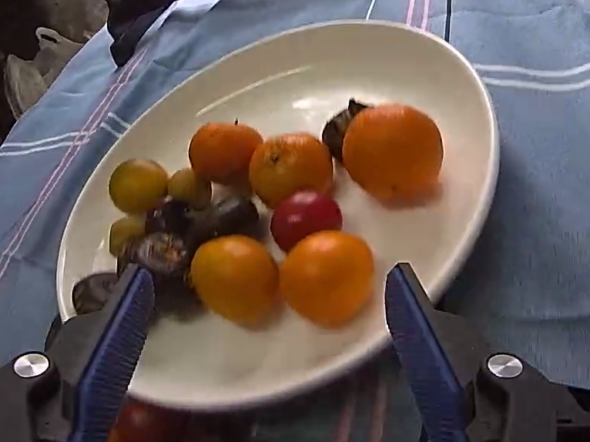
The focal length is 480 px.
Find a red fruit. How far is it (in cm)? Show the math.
Location: (304, 213)
Edge pixels: (271, 230), (336, 203)
Size in pixels = sqrt((336 - 271)^2 + (230 - 203)^2) = 70 px
True size: about 3.1 cm
Distance = focal length * true size / size in pixels = 480 * 3.1 / 70 = 21.3 cm
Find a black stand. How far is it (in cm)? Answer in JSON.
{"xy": [137, 1], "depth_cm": 57.7}
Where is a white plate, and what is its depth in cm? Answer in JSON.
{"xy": [287, 82], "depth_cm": 32.1}
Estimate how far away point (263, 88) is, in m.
0.33
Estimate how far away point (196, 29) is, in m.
0.49
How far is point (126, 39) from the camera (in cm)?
56.6
